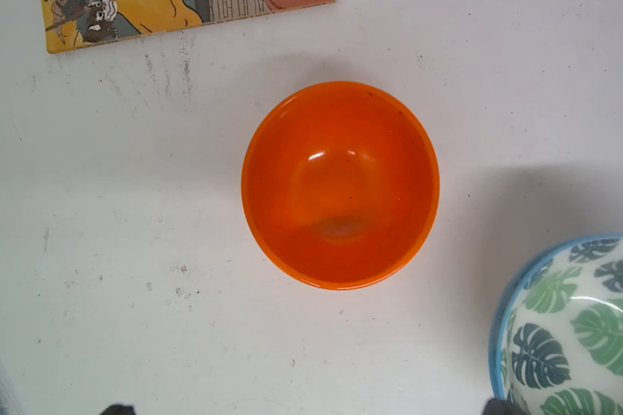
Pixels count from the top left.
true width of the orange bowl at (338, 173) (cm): 11
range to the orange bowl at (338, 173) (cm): 26
